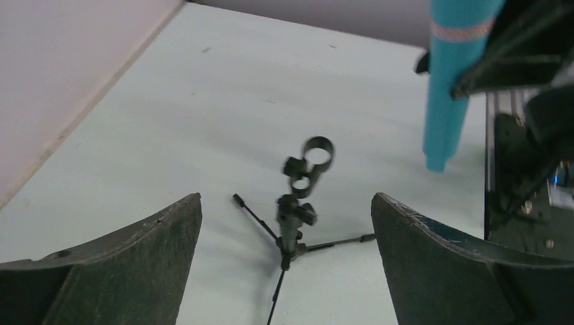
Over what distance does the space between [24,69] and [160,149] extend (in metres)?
0.23

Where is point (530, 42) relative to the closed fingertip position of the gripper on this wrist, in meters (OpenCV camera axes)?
(0.166, -0.101, 0.048)

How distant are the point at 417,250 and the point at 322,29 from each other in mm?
656

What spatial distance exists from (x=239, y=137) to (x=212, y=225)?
16.0 cm

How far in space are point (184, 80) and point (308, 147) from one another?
42.1 cm

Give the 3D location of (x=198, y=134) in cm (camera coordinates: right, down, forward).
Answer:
(-16.0, -5.0, 51.5)

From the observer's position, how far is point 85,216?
44.0cm

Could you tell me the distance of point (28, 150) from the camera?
482 millimetres

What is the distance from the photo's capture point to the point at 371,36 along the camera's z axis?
69.8 centimetres

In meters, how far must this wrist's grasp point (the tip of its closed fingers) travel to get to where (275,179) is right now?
0.32

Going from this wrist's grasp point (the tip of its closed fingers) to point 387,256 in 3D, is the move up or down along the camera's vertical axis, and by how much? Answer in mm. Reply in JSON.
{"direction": "down", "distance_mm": 21}

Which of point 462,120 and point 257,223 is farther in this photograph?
point 257,223

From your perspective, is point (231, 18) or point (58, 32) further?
point (231, 18)

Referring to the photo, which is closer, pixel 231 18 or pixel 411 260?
pixel 411 260

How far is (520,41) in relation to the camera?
19.5cm

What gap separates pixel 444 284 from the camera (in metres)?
0.08

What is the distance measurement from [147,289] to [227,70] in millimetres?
559

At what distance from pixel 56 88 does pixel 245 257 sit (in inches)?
17.47

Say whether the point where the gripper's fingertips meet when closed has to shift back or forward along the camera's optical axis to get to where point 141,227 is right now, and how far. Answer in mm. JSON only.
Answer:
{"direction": "back", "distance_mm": 51}

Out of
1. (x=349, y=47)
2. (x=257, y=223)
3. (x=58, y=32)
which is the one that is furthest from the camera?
(x=349, y=47)

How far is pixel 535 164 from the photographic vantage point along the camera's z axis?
42.4 centimetres

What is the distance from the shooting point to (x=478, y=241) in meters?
0.09

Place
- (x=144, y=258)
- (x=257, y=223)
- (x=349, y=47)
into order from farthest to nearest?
(x=349, y=47) → (x=257, y=223) → (x=144, y=258)

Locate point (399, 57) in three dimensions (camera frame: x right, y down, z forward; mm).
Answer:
(231, -222, 610)

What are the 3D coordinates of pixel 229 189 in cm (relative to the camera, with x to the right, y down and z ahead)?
(-9.5, 4.2, 46.0)

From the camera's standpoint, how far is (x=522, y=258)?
6.4 cm

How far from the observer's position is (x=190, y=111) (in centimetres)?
54.2
